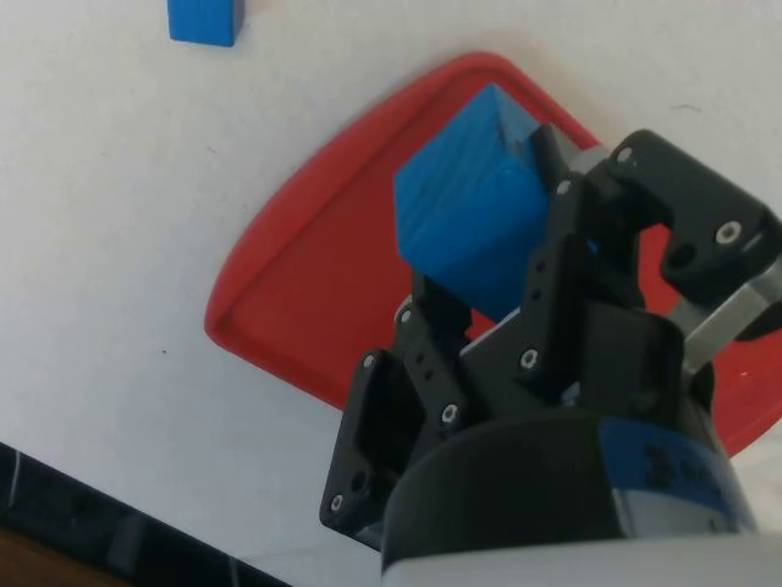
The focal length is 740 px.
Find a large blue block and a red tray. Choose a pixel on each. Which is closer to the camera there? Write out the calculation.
Large blue block: pixel (197, 21), depth ≈ 32.6 cm
Red tray: pixel (313, 284), depth ≈ 46.5 cm
Compare the depths: 32.6 < 46.5
Closer to the camera: large blue block
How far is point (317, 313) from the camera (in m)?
0.483
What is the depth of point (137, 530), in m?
1.741
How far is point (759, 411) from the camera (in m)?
0.538
